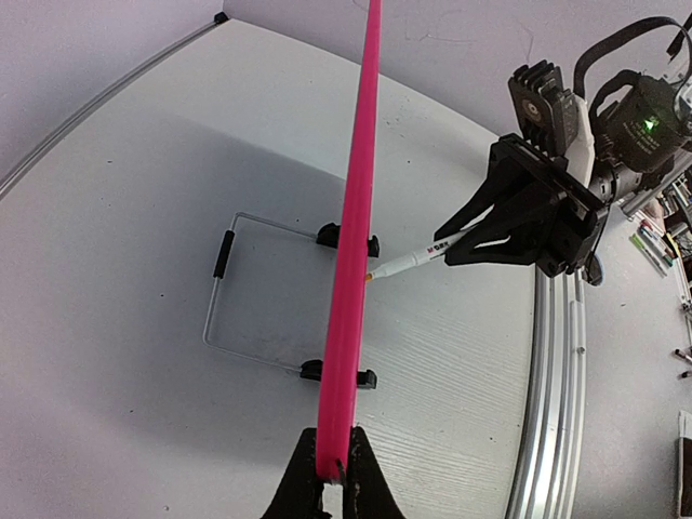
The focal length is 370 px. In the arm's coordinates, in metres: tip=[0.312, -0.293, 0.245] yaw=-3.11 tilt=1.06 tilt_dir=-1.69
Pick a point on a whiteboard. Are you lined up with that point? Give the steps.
Whiteboard: pixel (357, 216)
Spot straight below the gripper: (266, 460)
Offset right in the image ≈ -0.007 m (measured in the arm's xy plane; from this camera angle, the point appears right of the landing spot)
Offset up in the image ≈ 0.044 m
Image right, in the arm's axes = (cos(yaw), sin(yaw)) = (cos(-3.11), sin(-3.11)) = (-1.000, -0.032)
Image up, in the arm's axes = (-sin(yaw), cos(yaw)) = (0.032, -1.000)
Move = offset right × image right + offset up × image up = -0.007 × (-1.000, -0.032) + 0.044 × (0.032, -1.000) = (0.008, -0.044) m
Target = tip + move = (0.312, -0.293) + (0.008, -0.044) = (0.320, -0.337) m
Length of the move = √(0.008² + (-0.044)²) = 0.045 m
Lined up (within 0.02 m)? 0.045 ≥ 0.02, so no
